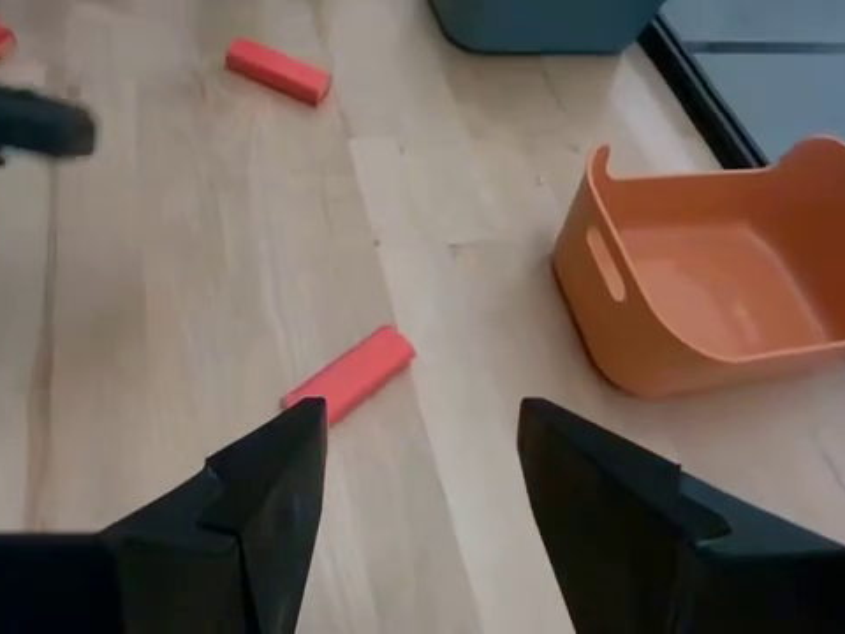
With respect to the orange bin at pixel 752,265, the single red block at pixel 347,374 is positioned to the left in the frame.
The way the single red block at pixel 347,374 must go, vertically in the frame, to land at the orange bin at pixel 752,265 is up.
